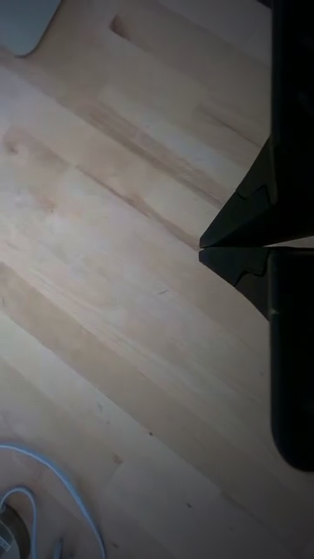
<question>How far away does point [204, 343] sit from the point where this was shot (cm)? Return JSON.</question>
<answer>{"result_cm": 29.3}</answer>
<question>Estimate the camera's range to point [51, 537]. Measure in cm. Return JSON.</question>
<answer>{"result_cm": 32.9}</answer>
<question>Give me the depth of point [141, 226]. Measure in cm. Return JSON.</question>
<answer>{"result_cm": 30.2}</answer>
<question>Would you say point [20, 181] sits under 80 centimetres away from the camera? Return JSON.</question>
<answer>{"result": true}</answer>
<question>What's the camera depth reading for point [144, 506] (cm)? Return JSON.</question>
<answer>{"result_cm": 30.8}</answer>
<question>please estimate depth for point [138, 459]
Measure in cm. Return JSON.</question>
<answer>{"result_cm": 30.8}</answer>
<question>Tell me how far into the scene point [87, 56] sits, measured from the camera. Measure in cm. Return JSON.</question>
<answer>{"result_cm": 30.8}</answer>
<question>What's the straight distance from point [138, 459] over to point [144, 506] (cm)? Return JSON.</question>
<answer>{"result_cm": 5.2}</answer>
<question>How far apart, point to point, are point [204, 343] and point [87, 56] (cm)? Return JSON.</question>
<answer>{"result_cm": 33.7}</answer>
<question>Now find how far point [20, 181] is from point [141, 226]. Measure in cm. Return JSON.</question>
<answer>{"result_cm": 15.5}</answer>
